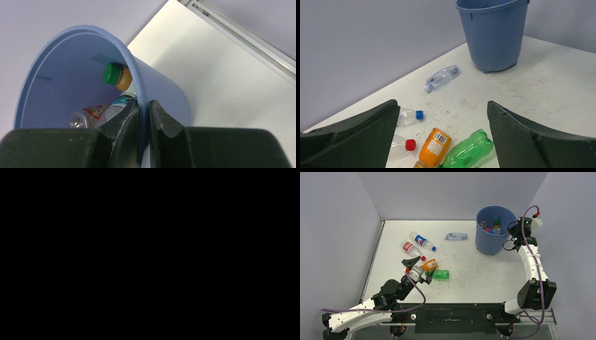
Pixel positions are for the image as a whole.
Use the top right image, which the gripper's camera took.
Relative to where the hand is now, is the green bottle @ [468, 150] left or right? right
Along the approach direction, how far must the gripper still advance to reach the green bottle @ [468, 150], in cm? 3.0
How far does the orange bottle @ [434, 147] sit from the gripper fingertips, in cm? 27.5
